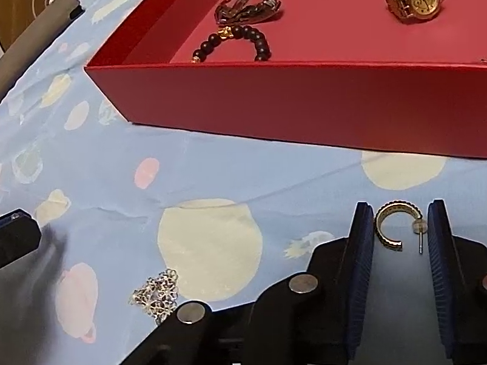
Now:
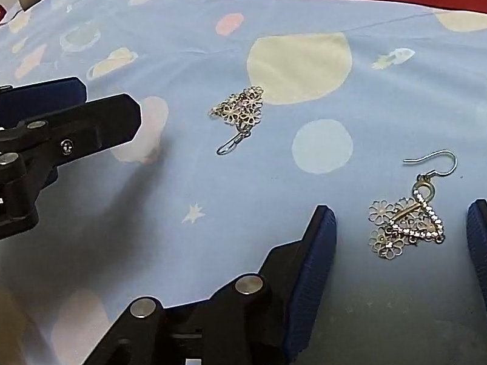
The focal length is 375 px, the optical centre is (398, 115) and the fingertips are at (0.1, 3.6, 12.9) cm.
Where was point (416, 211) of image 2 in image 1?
out of view
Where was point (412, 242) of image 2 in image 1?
out of view
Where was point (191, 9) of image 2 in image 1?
[114, 145]
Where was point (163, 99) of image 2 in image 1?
[92, 269]
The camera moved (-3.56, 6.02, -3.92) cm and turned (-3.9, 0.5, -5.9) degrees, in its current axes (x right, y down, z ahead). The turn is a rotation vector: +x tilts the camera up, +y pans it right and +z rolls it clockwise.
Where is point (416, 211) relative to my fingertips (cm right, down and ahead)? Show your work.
Match in image 1: out of view, so can't triangulate
Depth by eye ≈ 12.7 cm
Right of the camera = (x - centre x) × depth / focal length = (416 - 398) × 12.7 / 375 = 0.6 cm
Down from the camera = (y - centre y) × depth / focal length = (211 - 115) × 12.7 / 375 = 3.3 cm
Offset = (right, down, depth) - fingertips = (0.6, 3.3, 12.7) - (0.1, 3.6, 12.9) = (0.5, -0.3, -0.2) cm
Would closing now pinch that exact spot? yes
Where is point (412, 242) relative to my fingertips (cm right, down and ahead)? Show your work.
Match in image 1: out of view, so can't triangulate
Depth by eye ≈ 11.9 cm
Right of the camera ≈ 0.4 cm
Down from the camera ≈ 4.2 cm
Offset = (right, down, depth) - fingertips = (0.4, 4.2, 11.9) - (0.1, 3.6, 12.9) = (0.3, 0.6, -1.0) cm
Would closing now pinch that exact spot? yes
